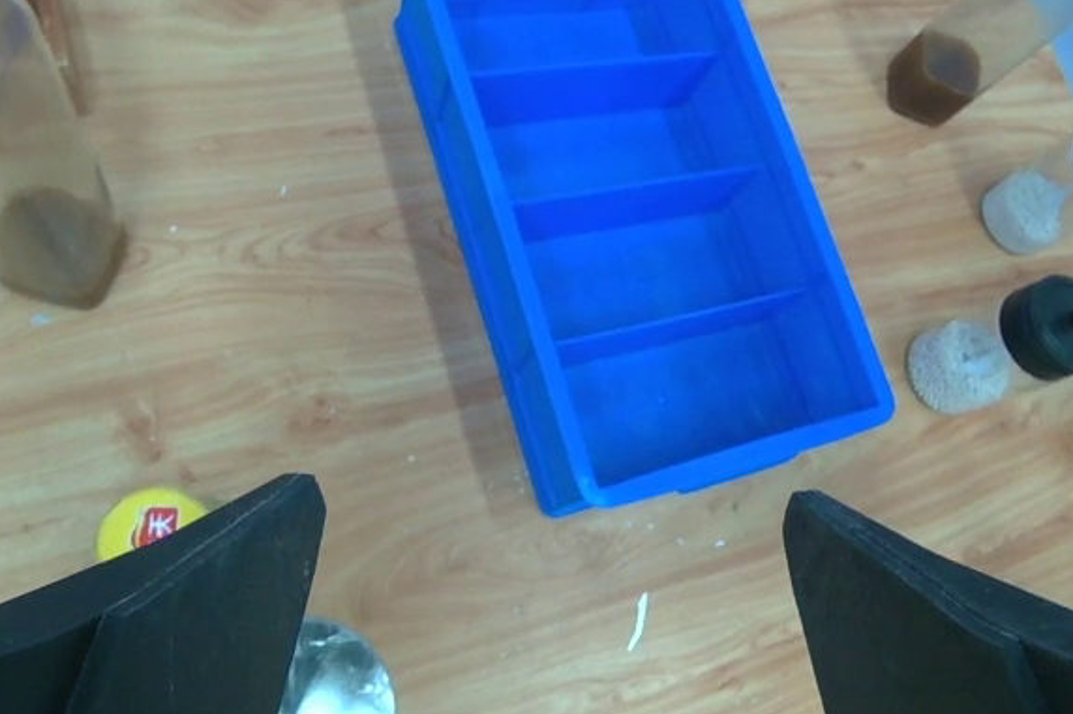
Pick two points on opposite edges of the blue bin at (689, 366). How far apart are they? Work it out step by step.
Actual size ≈ 20.6 cm
Opposite edges: (462, 245), (794, 145)
Apparent size = √((794 − 462)² + (245 − 145)²) = 347 px
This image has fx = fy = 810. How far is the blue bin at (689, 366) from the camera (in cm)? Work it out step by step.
Distance from the camera = focal length × actual size ÷ apparent size = 810 × 20.6 ÷ 347 = 48.1 cm
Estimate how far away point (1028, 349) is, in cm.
48.1
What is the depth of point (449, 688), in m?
0.430
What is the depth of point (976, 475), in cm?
56.8
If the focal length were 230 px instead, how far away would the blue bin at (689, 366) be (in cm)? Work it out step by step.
Distance from the camera = focal length × actual size ÷ apparent size = 230 × 20.6 ÷ 347 = 13.7 cm
